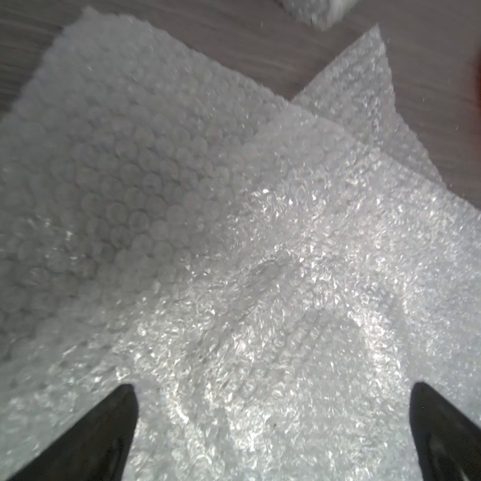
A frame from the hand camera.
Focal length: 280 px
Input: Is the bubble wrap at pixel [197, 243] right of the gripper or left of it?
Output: left
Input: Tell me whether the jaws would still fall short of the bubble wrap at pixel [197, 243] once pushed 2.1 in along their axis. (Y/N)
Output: Y
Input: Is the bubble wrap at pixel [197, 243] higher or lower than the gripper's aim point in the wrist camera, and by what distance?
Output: 0.6 in up
